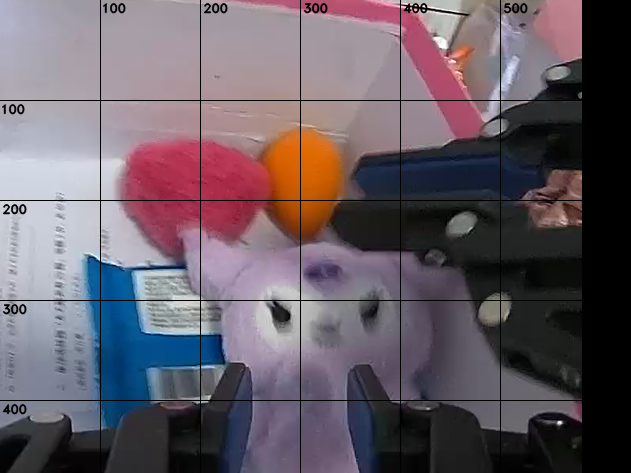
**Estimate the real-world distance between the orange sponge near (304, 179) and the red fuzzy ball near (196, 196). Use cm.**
5.5 cm.

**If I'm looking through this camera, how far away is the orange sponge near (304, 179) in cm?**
27.8 cm.

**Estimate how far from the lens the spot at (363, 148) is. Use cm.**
28.4 cm.

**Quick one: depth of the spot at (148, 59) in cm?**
24.1 cm.

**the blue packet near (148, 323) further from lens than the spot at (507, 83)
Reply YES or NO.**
NO.

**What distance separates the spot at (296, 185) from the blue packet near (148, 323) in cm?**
9.8 cm.

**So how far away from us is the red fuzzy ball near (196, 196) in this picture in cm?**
24.9 cm.

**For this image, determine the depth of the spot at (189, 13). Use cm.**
22.7 cm.

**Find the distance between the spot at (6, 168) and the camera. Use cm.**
26.1 cm.

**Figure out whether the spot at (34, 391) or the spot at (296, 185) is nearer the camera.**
The spot at (34, 391).

